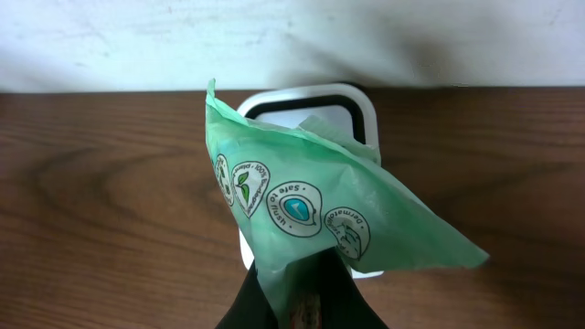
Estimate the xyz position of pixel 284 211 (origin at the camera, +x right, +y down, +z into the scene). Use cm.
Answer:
(-0.1, 1.2, 7.2)

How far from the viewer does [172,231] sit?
256 millimetres

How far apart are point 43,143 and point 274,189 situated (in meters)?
0.357

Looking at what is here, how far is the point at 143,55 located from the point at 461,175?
10.87 inches

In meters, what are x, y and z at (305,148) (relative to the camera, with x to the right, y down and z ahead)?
(0.004, -0.004, 0.074)

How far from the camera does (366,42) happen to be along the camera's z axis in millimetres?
201

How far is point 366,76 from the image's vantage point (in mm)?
243

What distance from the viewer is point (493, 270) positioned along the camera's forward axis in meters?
0.205

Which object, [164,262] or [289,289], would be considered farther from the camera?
[164,262]

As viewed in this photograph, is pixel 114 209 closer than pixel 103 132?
Yes

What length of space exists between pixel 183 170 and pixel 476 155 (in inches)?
9.84

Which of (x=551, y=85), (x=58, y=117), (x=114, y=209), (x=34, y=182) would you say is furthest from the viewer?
(x=58, y=117)

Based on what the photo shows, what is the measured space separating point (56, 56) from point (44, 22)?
1.83 inches

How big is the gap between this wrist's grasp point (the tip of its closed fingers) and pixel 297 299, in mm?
21

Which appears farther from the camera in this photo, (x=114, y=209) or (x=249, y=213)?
(x=114, y=209)

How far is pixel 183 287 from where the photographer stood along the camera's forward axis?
23.9 cm

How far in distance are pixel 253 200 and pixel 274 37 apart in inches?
6.67

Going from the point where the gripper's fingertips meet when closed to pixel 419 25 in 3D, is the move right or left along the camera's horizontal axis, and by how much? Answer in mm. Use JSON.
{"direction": "right", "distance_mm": 79}

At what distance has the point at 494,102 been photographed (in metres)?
0.243

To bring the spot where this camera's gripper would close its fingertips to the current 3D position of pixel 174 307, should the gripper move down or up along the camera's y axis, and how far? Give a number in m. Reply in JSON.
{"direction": "down", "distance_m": 0.080}

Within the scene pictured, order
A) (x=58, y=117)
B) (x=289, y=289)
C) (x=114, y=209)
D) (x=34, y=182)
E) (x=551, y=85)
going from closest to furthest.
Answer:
(x=289, y=289) → (x=551, y=85) → (x=114, y=209) → (x=34, y=182) → (x=58, y=117)

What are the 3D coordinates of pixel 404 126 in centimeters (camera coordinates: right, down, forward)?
(9.7, -3.1, 25.0)

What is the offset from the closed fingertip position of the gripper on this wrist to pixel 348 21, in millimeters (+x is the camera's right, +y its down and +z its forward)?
(37, -124, 90)

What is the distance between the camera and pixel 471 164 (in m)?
0.231

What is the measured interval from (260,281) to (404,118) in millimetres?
219

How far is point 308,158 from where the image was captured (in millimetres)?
74

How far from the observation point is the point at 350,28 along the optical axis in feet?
0.626
